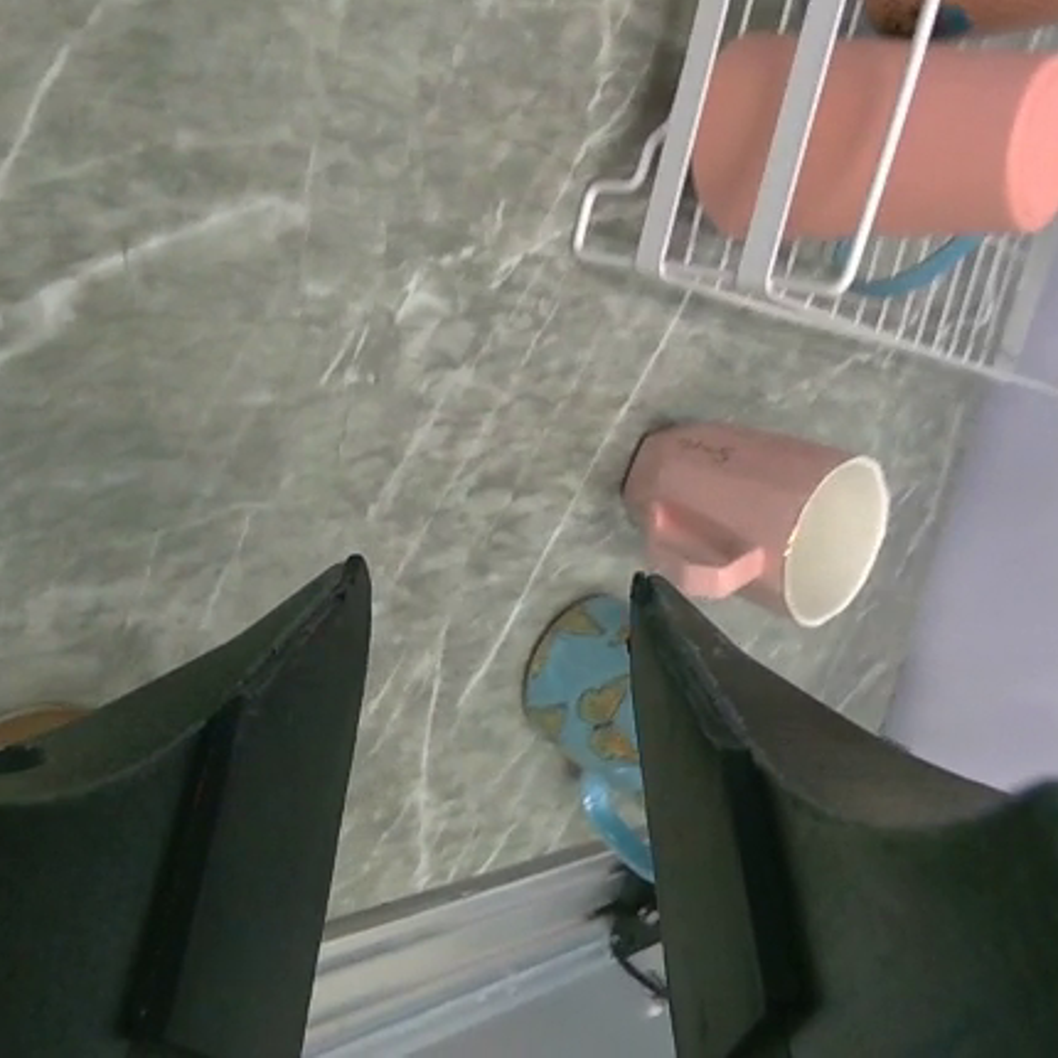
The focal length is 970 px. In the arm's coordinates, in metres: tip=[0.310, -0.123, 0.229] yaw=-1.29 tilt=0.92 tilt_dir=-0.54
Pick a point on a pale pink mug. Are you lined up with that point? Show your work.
Pale pink mug: pixel (987, 161)
Going straight down, the gripper lands at: (45, 371)
Offset right in the image ≈ 0.255 m
Offset up in the image ≈ 0.065 m
Image right, in the arm's axes = (cos(yaw), sin(yaw)) = (cos(-1.29), sin(-1.29)) = (0.277, -0.961)
Image up, in the arm's axes = (-sin(yaw), cos(yaw)) = (0.961, 0.277)
Move = offset right * image right + offset up * image up = 0.255 * (0.277, -0.961) + 0.065 * (0.961, 0.277) = (0.133, -0.227) m
New position = tip + move = (0.310, -0.123) + (0.133, -0.227) = (0.443, -0.350) m
Length of the move = sqrt(0.133^2 + (-0.227)^2) = 0.263 m
Lined up (within 0.02 m)? 0.263 >= 0.02, so no
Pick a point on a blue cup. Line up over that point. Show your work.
Blue cup: pixel (576, 675)
Going straight down, the gripper lands at: (45, 371)
Offset right in the image ≈ 0.209 m
Offset up in the image ≈ -0.174 m
Image right, in the arm's axes = (cos(yaw), sin(yaw)) = (cos(-1.29), sin(-1.29)) = (0.277, -0.961)
Image up, in the arm's axes = (-sin(yaw), cos(yaw)) = (0.961, 0.277)
Move = offset right * image right + offset up * image up = 0.209 * (0.277, -0.961) + (-0.174) * (0.961, 0.277) = (-0.109, -0.249) m
New position = tip + move = (0.310, -0.123) + (-0.109, -0.249) = (0.201, -0.372) m
Length of the move = sqrt((-0.109)^2 + (-0.249)^2) = 0.272 m
Lined up already (within 0.02 m)? 0.272 >= 0.02, so no
